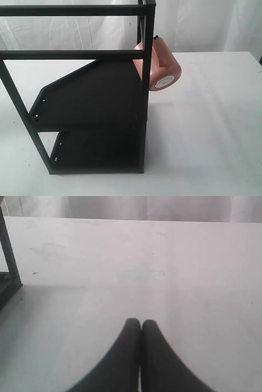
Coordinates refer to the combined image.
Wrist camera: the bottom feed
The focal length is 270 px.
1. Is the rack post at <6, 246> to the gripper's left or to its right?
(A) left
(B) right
(A) left
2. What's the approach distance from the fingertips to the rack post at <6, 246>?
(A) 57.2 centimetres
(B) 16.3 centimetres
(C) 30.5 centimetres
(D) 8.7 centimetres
(C) 30.5 centimetres
